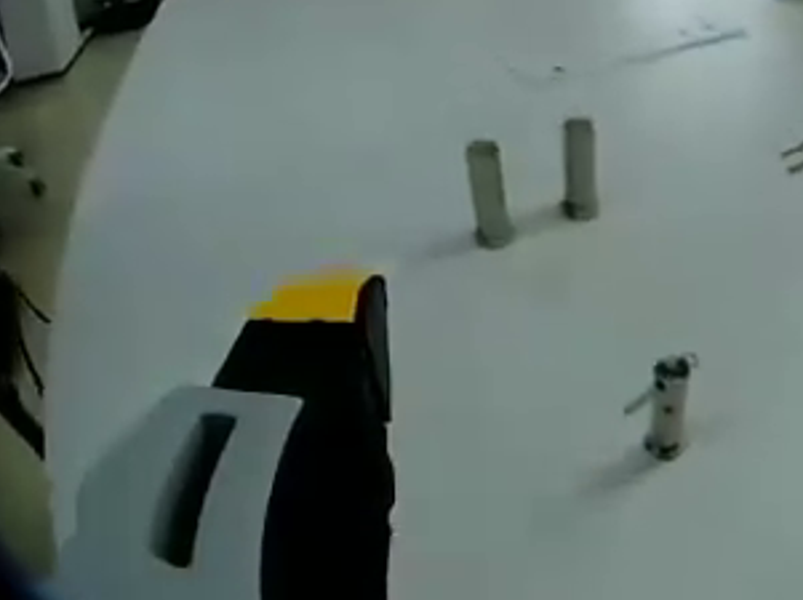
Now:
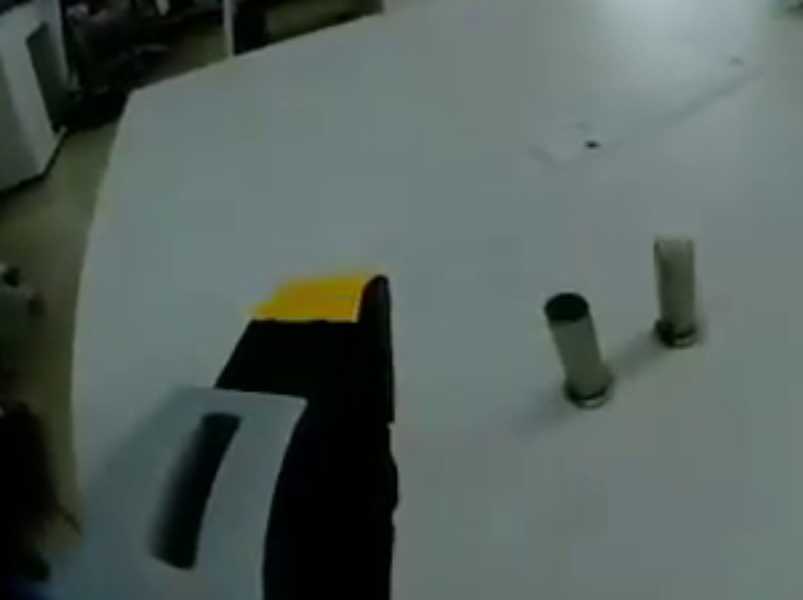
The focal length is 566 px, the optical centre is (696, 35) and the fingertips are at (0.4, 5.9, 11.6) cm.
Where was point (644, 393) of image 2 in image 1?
[543, 249]
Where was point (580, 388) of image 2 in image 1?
[488, 235]
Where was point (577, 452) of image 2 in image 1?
[471, 280]
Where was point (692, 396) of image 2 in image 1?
[576, 257]
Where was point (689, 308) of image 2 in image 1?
[588, 187]
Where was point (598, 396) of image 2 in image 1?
[503, 243]
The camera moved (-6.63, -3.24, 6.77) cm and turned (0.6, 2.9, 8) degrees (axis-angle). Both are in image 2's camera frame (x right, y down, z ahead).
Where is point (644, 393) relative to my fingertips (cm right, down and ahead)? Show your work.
Same point in image 1: (543, 249)
Lens distortion: too large to triangulate
Depth ~ 23.8 cm
Right of the camera ~ -2.6 cm
Down from the camera ~ 17.7 cm
Offset = (right, down, depth) - fingertips = (-2.6, 17.7, 23.8) - (0.4, 5.9, 11.6) = (-3.0, 11.8, 12.2) cm
Would closing now pinch that exact spot? no
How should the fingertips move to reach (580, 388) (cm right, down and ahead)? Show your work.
Same point in image 1: (488, 235)
Lens distortion: too large to triangulate
Depth ~ 22.5 cm
Right of the camera ~ -5.5 cm
Down from the camera ~ 16.6 cm
Offset = (right, down, depth) - fingertips = (-5.5, 16.6, 22.5) - (0.4, 5.9, 11.6) = (-5.9, 10.7, 10.9) cm
Would closing now pinch that exact spot? no
